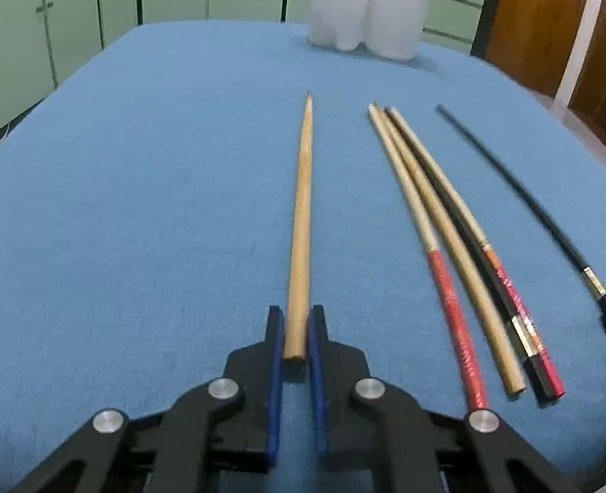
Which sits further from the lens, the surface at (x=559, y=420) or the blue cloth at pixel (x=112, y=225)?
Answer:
the blue cloth at pixel (x=112, y=225)
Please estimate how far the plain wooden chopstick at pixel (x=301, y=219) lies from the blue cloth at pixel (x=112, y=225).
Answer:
9.3 centimetres
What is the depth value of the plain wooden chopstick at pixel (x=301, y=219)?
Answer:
16.9 centimetres
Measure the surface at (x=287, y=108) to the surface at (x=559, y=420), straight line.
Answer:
26.1 centimetres
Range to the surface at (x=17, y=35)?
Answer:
97.6 centimetres
